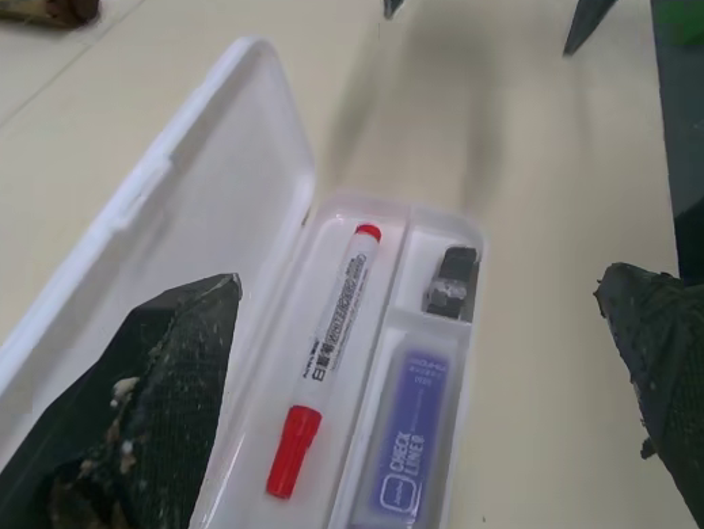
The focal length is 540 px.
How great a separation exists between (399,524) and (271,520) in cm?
4.9

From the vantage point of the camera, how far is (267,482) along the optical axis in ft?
0.664

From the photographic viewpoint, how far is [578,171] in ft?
0.997

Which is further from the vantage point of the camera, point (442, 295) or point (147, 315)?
point (442, 295)

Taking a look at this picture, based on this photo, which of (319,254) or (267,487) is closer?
(267,487)

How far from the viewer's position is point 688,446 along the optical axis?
0.243ft

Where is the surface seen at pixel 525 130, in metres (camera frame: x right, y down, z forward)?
(0.107, -0.083, 0.324)

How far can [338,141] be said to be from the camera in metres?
0.319

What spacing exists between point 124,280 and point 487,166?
0.217m

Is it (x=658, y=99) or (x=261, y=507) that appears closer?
(x=261, y=507)

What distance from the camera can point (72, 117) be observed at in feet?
1.108

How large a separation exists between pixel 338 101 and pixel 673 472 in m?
0.301

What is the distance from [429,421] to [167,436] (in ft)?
0.485

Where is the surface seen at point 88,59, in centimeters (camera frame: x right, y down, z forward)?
(-18.1, -14.2, 37.3)

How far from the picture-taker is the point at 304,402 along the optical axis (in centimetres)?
22.2

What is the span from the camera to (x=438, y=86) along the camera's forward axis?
34.9cm

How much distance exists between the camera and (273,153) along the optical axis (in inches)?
9.36

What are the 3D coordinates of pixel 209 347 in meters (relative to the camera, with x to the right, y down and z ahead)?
(-0.023, 0.013, 0.088)

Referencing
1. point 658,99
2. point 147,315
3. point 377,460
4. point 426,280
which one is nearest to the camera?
point 147,315

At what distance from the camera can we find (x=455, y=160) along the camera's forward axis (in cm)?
30.9

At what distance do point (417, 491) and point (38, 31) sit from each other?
0.409 meters

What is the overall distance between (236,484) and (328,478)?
0.113ft

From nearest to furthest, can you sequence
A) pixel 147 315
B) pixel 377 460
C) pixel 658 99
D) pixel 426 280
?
pixel 147 315
pixel 377 460
pixel 426 280
pixel 658 99
